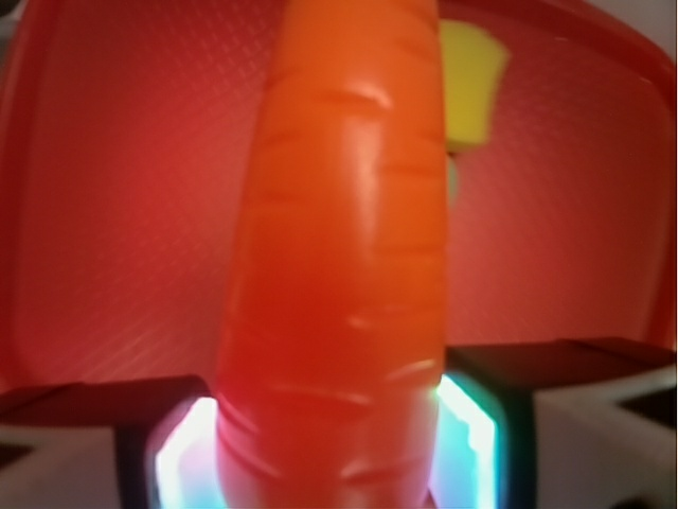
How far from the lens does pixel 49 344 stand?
0.190 m

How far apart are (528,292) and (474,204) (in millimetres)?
59

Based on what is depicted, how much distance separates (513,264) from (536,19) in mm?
130

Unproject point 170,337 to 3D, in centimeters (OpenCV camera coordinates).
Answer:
(-8.4, 4.3, 19.1)

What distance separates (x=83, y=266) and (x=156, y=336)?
55 mm

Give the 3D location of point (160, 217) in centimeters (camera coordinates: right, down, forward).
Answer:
(-8.5, -2.2, 18.3)

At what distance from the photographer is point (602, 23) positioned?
16.2 centimetres

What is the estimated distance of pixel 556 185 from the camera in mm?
183

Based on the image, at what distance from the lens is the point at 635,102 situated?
0.579 ft

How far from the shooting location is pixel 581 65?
174 mm

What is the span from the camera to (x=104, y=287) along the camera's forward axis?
18.7 centimetres

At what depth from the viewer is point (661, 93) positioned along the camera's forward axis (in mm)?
176

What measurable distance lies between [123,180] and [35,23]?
9.6cm

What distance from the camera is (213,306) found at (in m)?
0.189

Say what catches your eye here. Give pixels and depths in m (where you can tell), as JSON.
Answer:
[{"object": "carrot", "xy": [339, 266]}, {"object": "tray", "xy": [117, 211], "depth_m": 0.182}]
